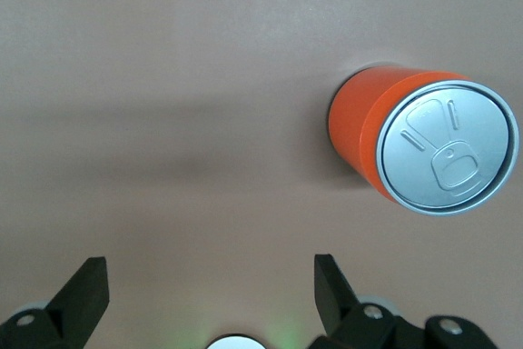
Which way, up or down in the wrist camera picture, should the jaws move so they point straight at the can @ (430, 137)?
Shift up, then it points at the can @ (430, 137).
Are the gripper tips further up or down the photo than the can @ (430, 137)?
In the photo, the gripper tips appear further down.
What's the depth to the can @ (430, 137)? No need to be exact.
Estimated at 16 inches.
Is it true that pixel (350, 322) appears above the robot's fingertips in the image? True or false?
False.
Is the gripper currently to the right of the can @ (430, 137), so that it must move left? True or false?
False
